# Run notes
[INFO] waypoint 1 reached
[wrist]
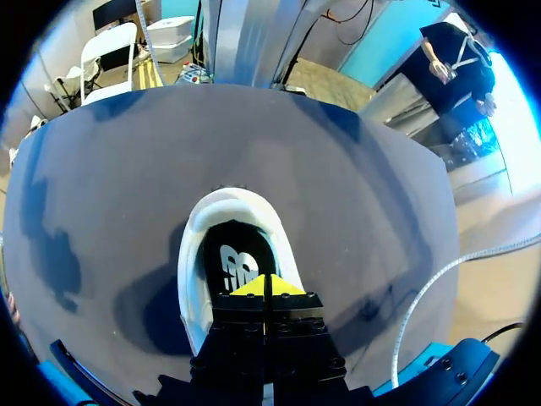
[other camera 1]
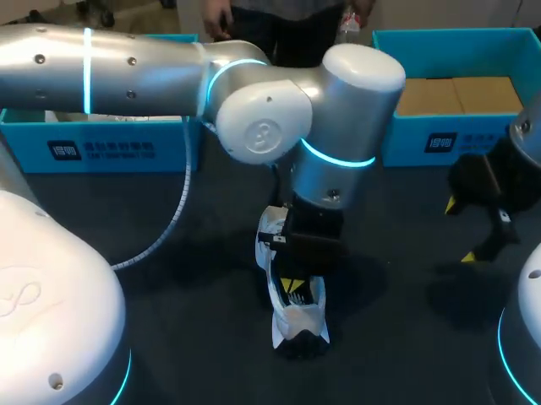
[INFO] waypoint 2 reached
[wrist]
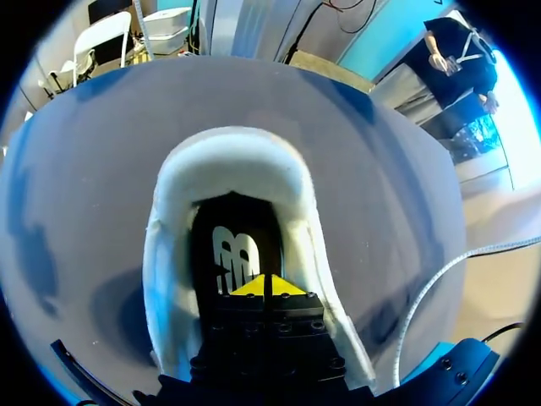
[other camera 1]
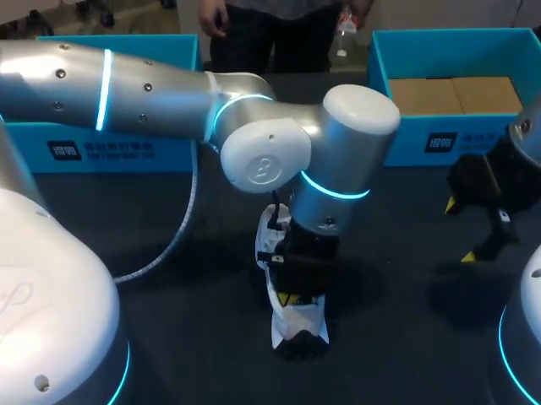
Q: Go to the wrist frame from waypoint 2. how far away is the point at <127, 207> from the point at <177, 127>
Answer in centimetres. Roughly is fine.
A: 10
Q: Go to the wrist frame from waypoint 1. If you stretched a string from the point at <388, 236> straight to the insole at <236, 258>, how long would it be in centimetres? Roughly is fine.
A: 27
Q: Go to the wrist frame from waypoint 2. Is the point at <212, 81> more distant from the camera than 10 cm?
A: Yep
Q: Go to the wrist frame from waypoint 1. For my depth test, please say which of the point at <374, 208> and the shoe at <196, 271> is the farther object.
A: point at <374, 208>
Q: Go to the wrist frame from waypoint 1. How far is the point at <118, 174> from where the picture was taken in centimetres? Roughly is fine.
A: 18
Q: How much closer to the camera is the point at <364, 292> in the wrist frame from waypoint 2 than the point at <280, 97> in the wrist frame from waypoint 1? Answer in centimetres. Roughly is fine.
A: 10
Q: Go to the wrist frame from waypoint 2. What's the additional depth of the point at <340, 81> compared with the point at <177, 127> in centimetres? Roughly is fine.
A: 135
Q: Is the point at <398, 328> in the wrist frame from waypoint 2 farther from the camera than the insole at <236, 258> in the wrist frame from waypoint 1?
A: Yep
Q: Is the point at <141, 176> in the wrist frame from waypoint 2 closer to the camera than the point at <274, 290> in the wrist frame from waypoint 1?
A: Nope
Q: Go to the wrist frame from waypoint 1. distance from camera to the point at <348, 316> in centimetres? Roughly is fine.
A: 21
